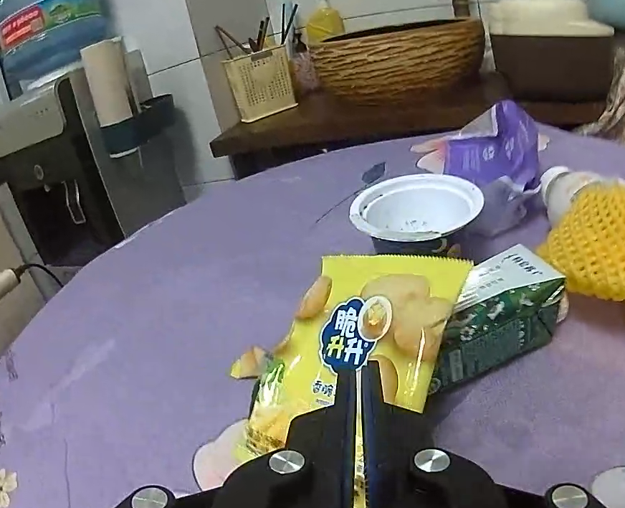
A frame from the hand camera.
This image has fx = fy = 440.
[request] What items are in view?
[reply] Yellow snack bag, green carton, white bowl, purple bag, yellow foam net, woven basket, water dispenser
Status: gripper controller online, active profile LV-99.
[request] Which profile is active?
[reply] LV-99
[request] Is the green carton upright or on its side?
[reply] The green carton is lying on its side.
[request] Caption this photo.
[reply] A gripper reaches toward snack packaging on a table with a purple floral cloth.
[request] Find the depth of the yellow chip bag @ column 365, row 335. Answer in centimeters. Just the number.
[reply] 19.7
